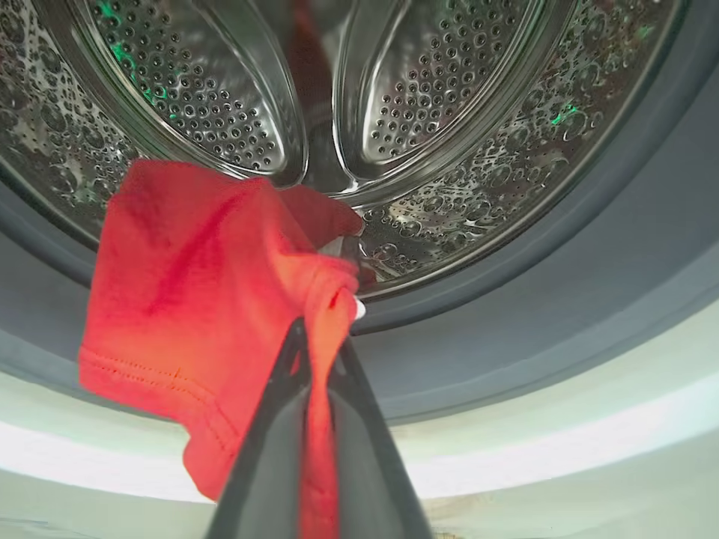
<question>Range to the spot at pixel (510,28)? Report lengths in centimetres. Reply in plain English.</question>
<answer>The distance between the lens and the spot at pixel (510,28) is 37.1 centimetres.</answer>
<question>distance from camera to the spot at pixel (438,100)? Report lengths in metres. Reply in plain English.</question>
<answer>The spot at pixel (438,100) sits 0.412 metres from the camera.</answer>
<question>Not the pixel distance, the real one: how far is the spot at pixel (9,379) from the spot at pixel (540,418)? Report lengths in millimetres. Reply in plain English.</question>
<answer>A straight line from the spot at pixel (9,379) to the spot at pixel (540,418) would be 263 millimetres long.</answer>
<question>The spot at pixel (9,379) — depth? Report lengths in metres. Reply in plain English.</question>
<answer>Relative to the camera, the spot at pixel (9,379) sits at a depth of 0.148 metres.</answer>
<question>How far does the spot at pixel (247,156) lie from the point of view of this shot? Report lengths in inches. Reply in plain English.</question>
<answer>From the lens, the spot at pixel (247,156) is about 16.5 inches away.</answer>
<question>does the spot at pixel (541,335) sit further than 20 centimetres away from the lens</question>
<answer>No.</answer>
